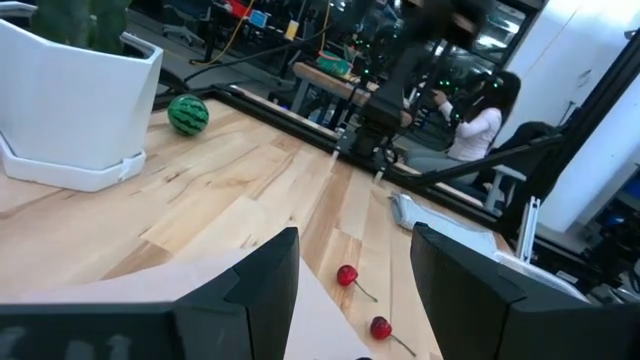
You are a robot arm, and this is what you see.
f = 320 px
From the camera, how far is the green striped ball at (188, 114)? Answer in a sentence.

The camera sees the green striped ball at (188, 114) at a depth of 49.8 cm.

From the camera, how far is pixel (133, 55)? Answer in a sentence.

The camera sees pixel (133, 55) at a depth of 34.2 cm.

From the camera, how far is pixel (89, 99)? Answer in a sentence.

The camera sees pixel (89, 99) at a depth of 28.0 cm.

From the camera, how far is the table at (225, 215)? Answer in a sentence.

The camera sees the table at (225, 215) at a depth of 38.4 cm.

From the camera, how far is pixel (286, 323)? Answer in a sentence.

The camera sees pixel (286, 323) at a depth of 8.7 cm.

